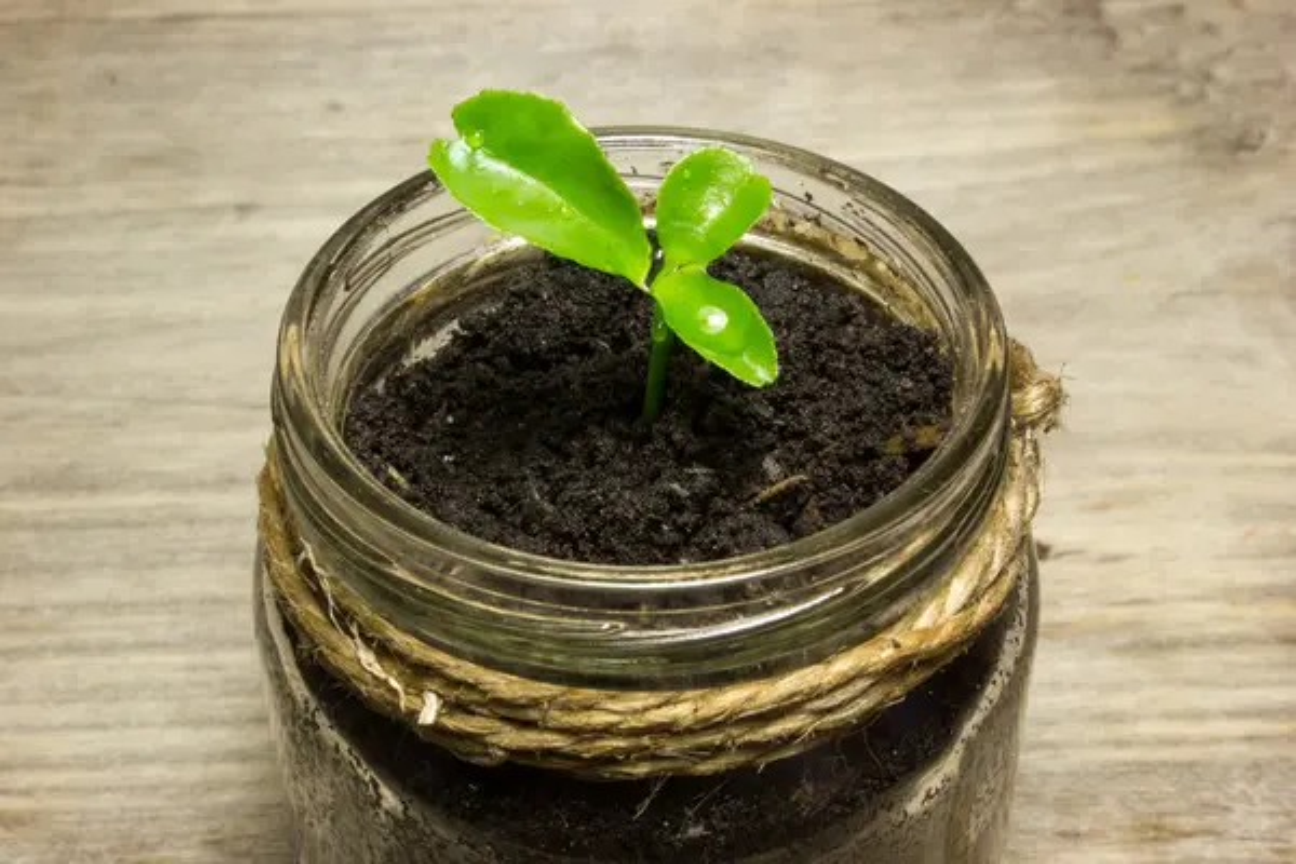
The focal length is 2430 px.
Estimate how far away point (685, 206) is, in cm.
23.9
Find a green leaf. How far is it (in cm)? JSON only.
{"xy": [543, 182], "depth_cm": 23.6}
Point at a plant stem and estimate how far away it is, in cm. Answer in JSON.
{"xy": [657, 363], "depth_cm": 24.6}
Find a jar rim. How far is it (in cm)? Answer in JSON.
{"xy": [657, 579], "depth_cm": 22.3}
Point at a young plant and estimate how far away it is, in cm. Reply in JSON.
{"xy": [610, 230], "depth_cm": 23.7}
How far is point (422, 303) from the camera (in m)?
0.276
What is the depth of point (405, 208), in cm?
26.7
